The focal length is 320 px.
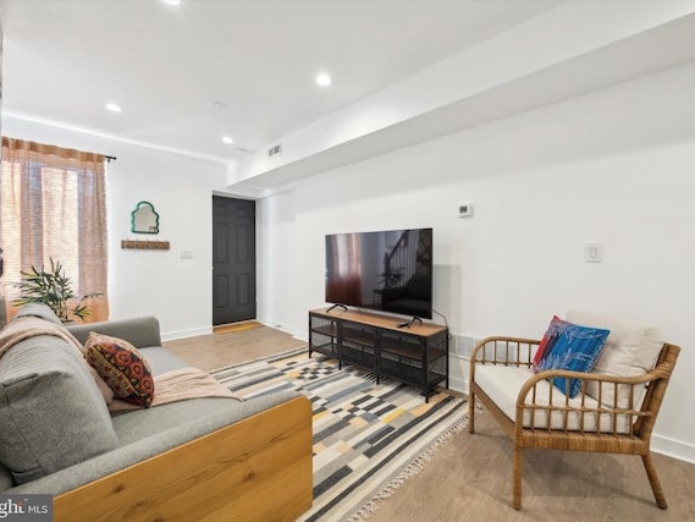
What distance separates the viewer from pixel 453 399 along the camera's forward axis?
2.62 meters

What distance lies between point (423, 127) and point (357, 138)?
0.60 meters

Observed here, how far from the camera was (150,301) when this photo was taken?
14.2 ft

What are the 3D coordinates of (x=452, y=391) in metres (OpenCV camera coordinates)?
(0.91, 1.13, 2.76)

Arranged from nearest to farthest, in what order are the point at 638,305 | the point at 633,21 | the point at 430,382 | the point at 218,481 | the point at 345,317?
the point at 218,481 → the point at 633,21 → the point at 638,305 → the point at 430,382 → the point at 345,317

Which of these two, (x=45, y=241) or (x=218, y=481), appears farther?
(x=45, y=241)

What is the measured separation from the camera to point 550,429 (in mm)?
1520

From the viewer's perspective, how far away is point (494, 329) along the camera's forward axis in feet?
8.44

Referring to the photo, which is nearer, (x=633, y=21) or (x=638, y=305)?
(x=633, y=21)

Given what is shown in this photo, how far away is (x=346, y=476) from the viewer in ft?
5.70

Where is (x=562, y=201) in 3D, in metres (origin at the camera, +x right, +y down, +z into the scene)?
(1.53, -0.42, 2.23)

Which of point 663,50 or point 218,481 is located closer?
point 218,481

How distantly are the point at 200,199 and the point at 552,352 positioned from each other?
183 inches

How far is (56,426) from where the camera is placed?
900 mm

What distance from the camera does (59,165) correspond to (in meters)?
3.64

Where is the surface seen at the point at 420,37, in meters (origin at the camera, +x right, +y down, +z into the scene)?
(0.48, -1.44, 2.07)

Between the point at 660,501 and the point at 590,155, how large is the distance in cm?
196

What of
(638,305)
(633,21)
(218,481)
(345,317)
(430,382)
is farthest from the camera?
(345,317)

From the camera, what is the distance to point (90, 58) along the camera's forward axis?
2381mm

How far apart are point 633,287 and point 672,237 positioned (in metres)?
0.35

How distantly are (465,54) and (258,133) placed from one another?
2.41 meters

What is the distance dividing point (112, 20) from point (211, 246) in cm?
325

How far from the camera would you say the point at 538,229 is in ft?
7.69
